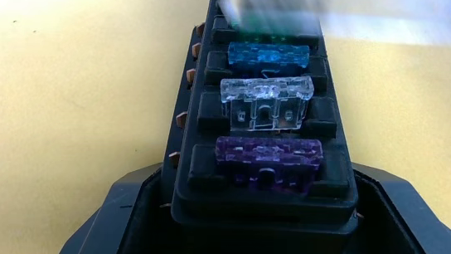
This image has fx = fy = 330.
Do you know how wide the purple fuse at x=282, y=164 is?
1.0 centimetres
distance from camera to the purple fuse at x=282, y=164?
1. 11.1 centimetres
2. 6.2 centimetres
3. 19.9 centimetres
2. 6.2 centimetres
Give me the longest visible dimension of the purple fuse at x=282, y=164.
2.0 centimetres
